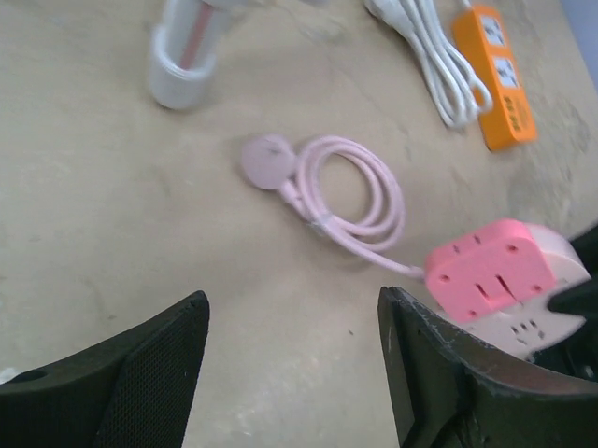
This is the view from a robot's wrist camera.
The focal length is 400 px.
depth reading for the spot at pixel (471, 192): 15.8 inches
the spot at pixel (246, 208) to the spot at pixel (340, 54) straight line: 6.9 inches
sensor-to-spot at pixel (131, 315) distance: 9.4 inches
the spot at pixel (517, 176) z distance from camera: 17.5 inches
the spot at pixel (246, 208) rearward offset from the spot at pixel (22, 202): 2.3 inches
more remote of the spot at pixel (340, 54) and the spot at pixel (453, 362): the spot at pixel (340, 54)
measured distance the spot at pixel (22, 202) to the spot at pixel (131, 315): 3.4 inches
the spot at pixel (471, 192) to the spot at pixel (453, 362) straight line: 13.9 inches
